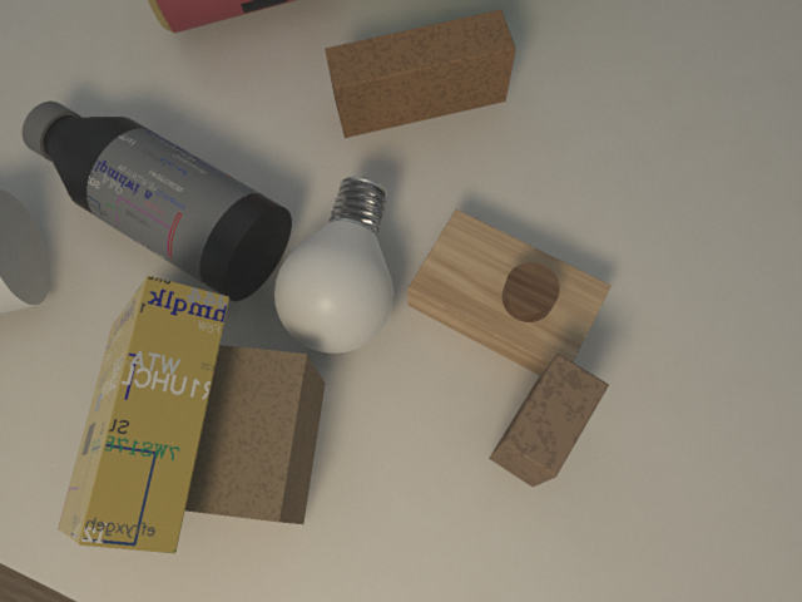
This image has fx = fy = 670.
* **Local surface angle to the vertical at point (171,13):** 1°
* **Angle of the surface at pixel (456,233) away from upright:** 90°
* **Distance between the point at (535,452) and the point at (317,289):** 11.7 cm
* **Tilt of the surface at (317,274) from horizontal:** 8°
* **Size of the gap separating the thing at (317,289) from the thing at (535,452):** 7.6 cm
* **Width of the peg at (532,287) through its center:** 2.5 cm
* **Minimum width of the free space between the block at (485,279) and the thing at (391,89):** 7.2 cm
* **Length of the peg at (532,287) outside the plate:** 1.5 cm
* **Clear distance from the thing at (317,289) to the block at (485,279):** 0.7 cm
